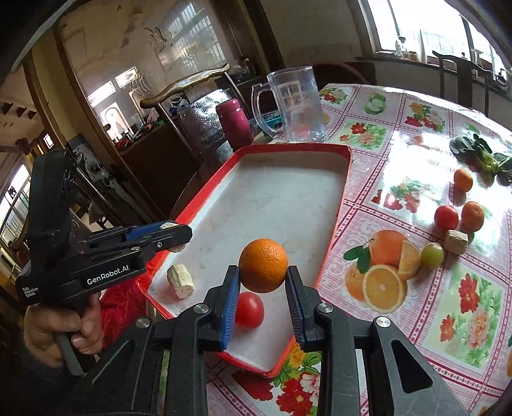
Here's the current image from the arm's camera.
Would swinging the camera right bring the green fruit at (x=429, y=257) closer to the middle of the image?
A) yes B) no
A)
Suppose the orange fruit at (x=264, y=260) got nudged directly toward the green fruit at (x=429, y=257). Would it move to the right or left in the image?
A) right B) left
A)
